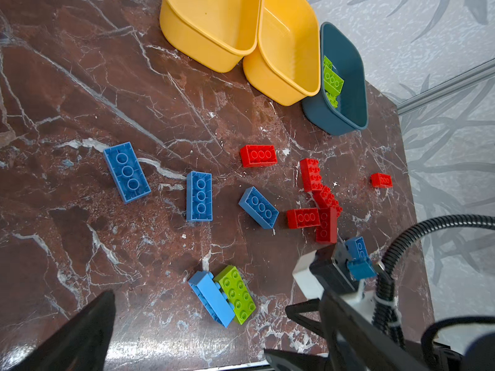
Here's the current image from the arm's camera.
If the blue plastic brick at x=119, y=155 and the lime brick at x=229, y=279 were packed into a tray keeping their left-to-right order from the photo, which end would the blue plastic brick at x=119, y=155 go in, left or right?
Answer: left
If the photo is rotated 90 degrees clockwise, which ends up farther left: the lime brick at x=229, y=279 or the blue plastic brick at x=119, y=155?
Answer: the lime brick
To slide the lime brick at x=229, y=279 horizontally in the image until it touches the blue plastic brick at x=119, y=155, which way does the lime brick at x=229, y=279 move, right or left?
Answer: left
